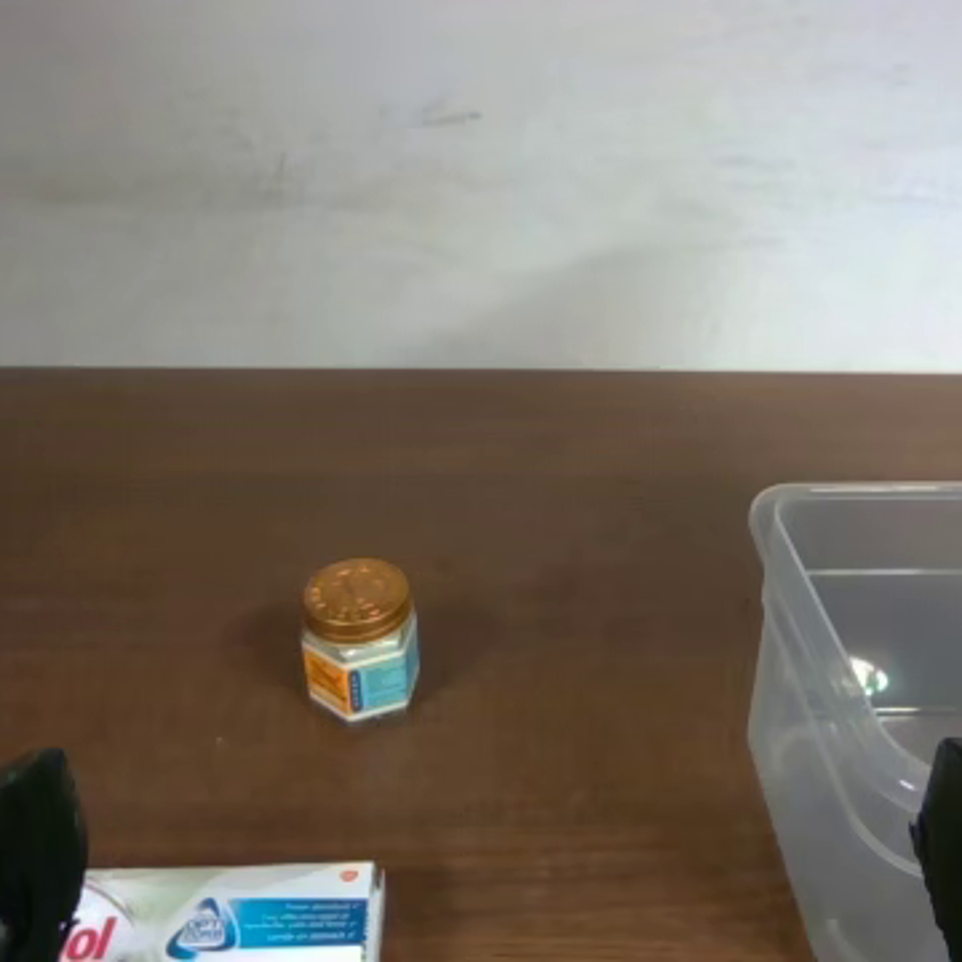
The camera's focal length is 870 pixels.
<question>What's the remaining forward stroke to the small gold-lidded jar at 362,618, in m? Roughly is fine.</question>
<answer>roughly 0.19 m</answer>
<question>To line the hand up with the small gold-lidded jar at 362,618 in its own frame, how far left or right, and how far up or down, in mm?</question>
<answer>55 mm to the left, then 112 mm down</answer>
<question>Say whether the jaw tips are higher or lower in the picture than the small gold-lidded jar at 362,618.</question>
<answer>lower</answer>
